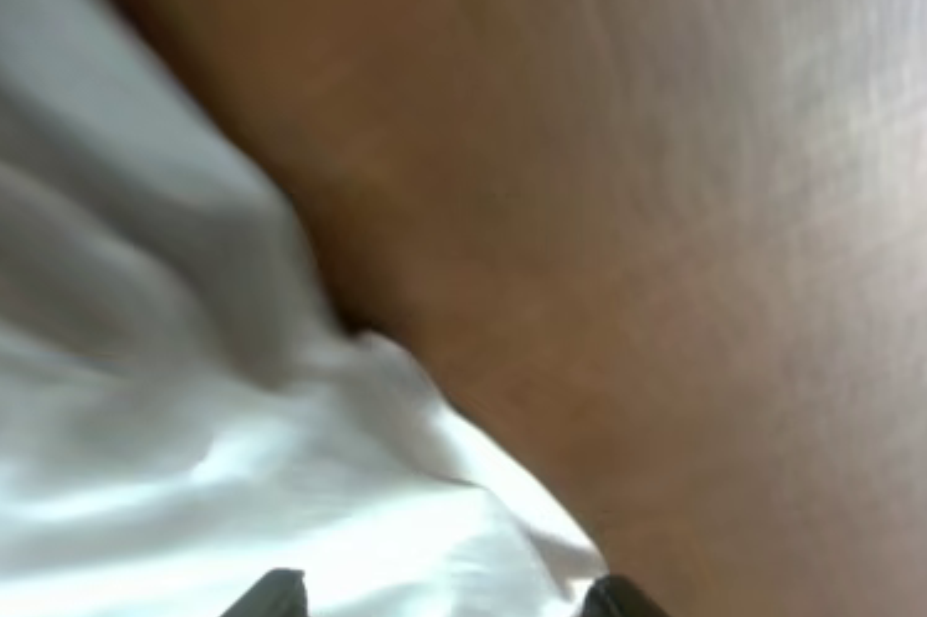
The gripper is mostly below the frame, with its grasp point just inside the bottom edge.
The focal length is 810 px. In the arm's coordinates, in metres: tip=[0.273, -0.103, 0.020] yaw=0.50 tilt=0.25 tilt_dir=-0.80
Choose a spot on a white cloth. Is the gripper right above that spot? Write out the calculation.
White cloth: pixel (33, 375)
Going straight down, the gripper lands at: (431, 438)
Gap right in the image ≈ -0.053 m
Gap up in the image ≈ 0.014 m
Image right, in the arm's axes = (cos(yaw), sin(yaw)) = (cos(0.50), sin(0.50)) = (0.878, 0.479)
Image up, in the arm's axes = (-sin(yaw), cos(yaw)) = (-0.479, 0.878)
Move = gap right × image right + gap up × image up = -0.053 × (0.878, 0.479) + 0.014 × (-0.479, 0.878) = (-0.053, -0.013) m
New position = tip + move = (0.273, -0.103) + (-0.053, -0.013) = (0.220, -0.116) m
Length of the move = √((-0.053)² + (-0.013)²) = 0.055 m
Lined up (within 0.02 m)? 0.055 ≥ 0.02, so no
